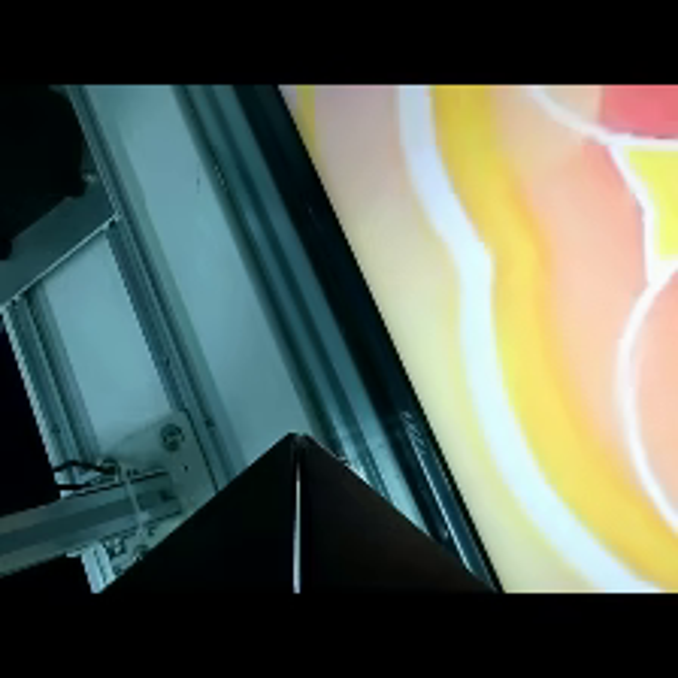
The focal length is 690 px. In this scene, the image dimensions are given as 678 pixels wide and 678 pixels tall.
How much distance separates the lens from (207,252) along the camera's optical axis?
52.3cm

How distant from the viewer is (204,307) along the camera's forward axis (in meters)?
0.527

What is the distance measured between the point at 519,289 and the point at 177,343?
27.2 centimetres

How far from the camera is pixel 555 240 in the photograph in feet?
1.205

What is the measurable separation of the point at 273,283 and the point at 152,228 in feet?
0.417

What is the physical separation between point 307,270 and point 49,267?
0.880ft

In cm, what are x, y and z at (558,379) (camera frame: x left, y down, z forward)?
(-14.1, 0.2, 37.0)

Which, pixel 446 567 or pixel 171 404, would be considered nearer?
pixel 446 567

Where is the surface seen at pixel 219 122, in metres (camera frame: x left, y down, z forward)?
(0.055, -0.187, 0.511)

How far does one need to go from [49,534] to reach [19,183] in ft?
0.998

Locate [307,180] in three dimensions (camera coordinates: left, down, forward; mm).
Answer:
(-9, -133, 470)

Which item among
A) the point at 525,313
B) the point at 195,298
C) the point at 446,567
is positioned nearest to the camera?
the point at 446,567

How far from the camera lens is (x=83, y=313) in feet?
1.975

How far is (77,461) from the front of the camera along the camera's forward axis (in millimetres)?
597

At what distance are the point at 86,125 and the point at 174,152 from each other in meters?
0.100

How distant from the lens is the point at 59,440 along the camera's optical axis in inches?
24.51

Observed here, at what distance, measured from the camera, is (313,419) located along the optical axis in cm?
47.7

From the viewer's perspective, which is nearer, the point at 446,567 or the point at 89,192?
the point at 446,567

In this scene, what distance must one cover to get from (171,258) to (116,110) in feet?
0.450

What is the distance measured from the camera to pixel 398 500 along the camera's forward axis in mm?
441

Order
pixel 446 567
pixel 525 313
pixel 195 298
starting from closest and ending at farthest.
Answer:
pixel 446 567
pixel 525 313
pixel 195 298

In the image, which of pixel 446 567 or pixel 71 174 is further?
pixel 71 174

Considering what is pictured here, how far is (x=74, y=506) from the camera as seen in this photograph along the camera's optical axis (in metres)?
0.467
